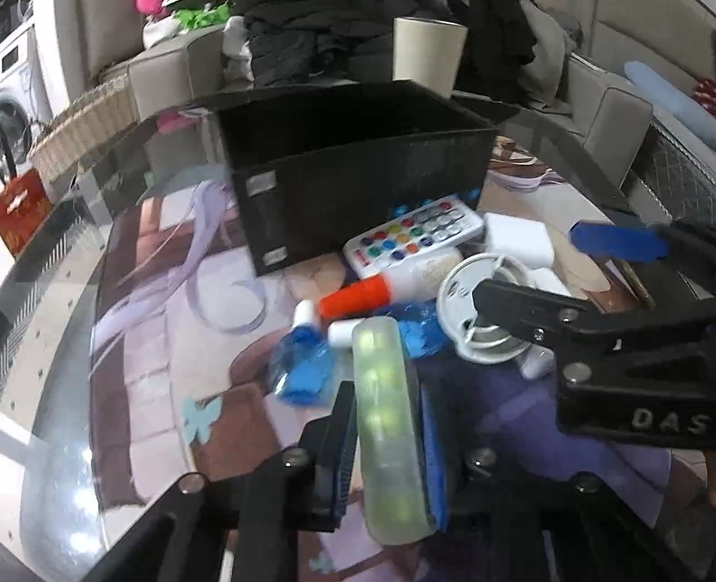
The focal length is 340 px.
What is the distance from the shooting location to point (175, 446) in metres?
0.136

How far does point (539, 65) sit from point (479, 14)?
0.704ft

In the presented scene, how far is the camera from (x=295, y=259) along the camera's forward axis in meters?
0.210

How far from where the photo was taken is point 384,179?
0.630ft

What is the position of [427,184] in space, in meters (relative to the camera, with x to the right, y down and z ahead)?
(0.044, -0.068, 0.210)

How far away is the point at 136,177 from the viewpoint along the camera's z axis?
1.017 ft

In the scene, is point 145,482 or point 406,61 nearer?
point 145,482

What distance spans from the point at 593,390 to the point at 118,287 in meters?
0.265

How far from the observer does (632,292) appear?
205mm

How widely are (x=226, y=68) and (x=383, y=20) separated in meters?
0.446

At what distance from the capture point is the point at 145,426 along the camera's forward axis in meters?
0.141

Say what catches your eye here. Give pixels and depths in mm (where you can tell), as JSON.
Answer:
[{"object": "blue plastic bottle", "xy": [303, 367], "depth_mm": 153}, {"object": "glass table", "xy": [46, 378]}, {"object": "pale green translucent case", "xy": [387, 423]}]

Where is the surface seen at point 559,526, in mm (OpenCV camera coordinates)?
(45, 54, 55)

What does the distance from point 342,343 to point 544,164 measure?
317 mm

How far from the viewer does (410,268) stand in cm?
18.5

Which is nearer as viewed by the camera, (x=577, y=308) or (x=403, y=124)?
(x=577, y=308)

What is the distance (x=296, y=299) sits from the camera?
0.196m

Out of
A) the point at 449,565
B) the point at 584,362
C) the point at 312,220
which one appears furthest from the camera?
the point at 312,220
